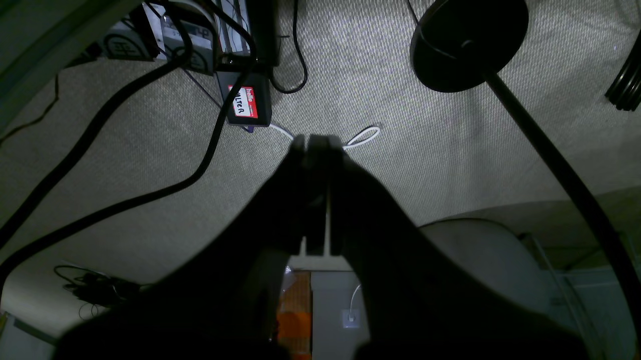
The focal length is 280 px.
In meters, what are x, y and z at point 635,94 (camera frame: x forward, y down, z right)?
(0.621, -0.199, 0.729)

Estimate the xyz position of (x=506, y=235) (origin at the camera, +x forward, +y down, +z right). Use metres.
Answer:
(1.035, 0.208, 0.702)

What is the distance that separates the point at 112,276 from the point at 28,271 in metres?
0.412

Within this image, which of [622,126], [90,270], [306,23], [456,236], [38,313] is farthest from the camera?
[38,313]

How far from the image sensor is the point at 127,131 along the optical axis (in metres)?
0.703

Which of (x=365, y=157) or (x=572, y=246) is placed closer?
(x=365, y=157)

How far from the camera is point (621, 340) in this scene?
3.360ft

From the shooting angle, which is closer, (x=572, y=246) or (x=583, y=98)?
(x=583, y=98)

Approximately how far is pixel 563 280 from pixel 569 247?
18.0 cm

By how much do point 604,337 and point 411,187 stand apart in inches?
40.07

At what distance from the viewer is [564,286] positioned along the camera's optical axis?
47.15 inches

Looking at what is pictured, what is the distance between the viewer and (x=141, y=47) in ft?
1.745

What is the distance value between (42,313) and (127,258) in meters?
1.597

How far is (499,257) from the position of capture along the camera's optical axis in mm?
953

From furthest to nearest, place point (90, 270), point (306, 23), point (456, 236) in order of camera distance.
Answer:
1. point (90, 270)
2. point (456, 236)
3. point (306, 23)

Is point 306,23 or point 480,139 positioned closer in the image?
point 306,23

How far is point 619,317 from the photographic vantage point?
3.451 ft

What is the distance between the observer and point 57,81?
0.589 m

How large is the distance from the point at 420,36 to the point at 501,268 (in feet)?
2.707

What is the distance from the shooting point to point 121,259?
1325 mm

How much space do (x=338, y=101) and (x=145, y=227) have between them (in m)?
0.939

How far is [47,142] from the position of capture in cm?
72.3

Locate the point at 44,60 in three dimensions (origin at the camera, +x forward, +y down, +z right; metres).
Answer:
(0.131, -0.058, -0.134)
